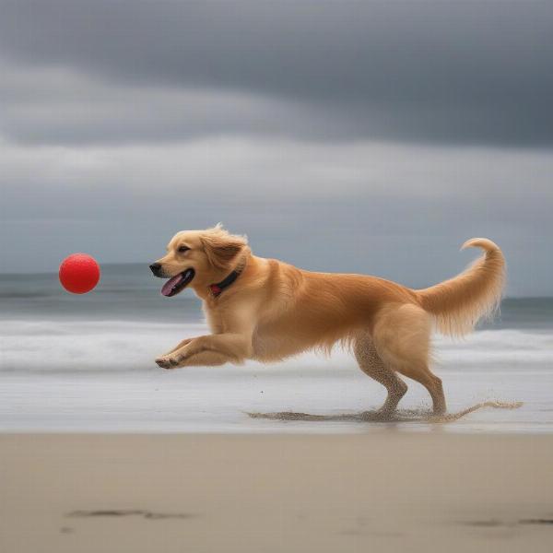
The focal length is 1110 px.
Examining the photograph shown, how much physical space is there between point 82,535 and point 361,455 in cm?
213

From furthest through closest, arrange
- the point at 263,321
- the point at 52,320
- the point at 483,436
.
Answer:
the point at 52,320, the point at 263,321, the point at 483,436

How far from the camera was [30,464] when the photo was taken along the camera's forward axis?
18.6ft

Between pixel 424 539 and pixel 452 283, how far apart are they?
491 cm

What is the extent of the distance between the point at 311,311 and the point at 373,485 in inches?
133

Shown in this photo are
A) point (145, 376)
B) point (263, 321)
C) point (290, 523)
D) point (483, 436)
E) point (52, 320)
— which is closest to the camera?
point (290, 523)

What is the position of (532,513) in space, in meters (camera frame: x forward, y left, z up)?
(4.59, -1.06, -0.99)

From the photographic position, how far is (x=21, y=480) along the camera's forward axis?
17.3ft

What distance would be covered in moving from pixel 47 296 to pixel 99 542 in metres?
17.2

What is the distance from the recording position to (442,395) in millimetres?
8484

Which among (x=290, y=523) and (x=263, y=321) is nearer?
(x=290, y=523)

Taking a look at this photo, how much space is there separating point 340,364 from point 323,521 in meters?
8.80

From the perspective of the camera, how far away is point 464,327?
353 inches

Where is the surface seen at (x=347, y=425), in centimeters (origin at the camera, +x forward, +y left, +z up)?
(765, -49, -103)

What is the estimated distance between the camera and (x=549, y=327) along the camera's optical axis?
1766 centimetres

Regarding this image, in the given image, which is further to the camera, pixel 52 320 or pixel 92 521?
pixel 52 320

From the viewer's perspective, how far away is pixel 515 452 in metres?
6.18

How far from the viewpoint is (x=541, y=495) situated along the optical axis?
4.98 metres

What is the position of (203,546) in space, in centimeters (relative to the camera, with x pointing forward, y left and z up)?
(411, 27, -100)

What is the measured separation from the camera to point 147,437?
6590 millimetres

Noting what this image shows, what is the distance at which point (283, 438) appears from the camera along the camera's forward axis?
6.62 m

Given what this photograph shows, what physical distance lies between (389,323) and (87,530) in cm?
439

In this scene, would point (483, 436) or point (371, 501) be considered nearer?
point (371, 501)
